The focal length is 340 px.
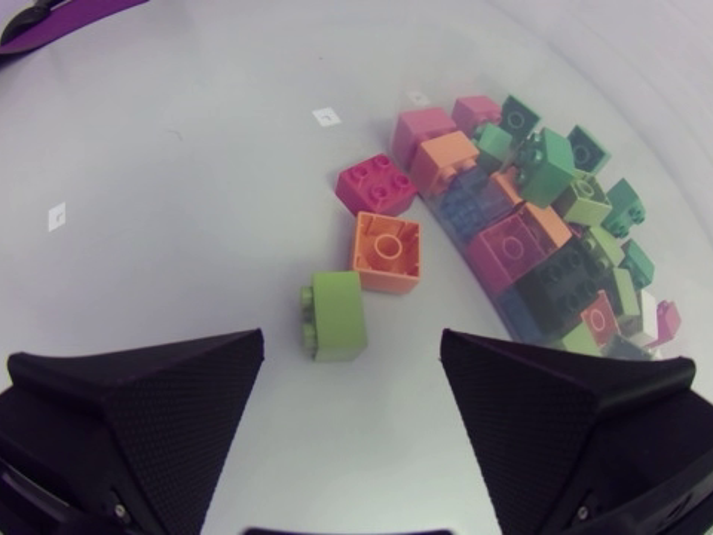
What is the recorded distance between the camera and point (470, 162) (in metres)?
0.145

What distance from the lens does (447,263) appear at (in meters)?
0.184

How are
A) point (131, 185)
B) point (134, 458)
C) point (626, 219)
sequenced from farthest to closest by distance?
point (131, 185) → point (626, 219) → point (134, 458)

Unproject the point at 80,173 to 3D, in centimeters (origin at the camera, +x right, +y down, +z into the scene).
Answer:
(-18.9, -6.2, 16.7)

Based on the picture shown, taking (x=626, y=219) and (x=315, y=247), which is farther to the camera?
(x=315, y=247)

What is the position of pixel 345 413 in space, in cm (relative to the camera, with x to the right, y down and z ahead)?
(-0.5, 6.6, 14.2)

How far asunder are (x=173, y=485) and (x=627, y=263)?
0.140 m

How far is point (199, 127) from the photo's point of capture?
7.80 inches

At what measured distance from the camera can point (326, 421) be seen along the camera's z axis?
0.139 metres

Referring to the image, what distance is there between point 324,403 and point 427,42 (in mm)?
173

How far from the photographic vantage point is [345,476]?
12.9 centimetres

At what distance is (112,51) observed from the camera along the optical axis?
0.231 metres

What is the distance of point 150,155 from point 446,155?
182 mm

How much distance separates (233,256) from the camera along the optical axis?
16.4cm

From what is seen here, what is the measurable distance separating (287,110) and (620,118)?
0.206m

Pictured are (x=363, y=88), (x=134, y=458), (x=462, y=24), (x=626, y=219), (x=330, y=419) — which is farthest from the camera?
(x=363, y=88)

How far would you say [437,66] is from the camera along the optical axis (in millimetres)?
133

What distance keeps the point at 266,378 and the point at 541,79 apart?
16.2cm

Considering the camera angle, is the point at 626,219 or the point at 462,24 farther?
the point at 462,24

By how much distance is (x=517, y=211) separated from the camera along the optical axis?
0.129 metres

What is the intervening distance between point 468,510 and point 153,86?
356mm

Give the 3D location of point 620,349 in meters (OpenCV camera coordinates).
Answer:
(0.101, 0.033, 0.098)

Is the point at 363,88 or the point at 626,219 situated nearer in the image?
the point at 626,219
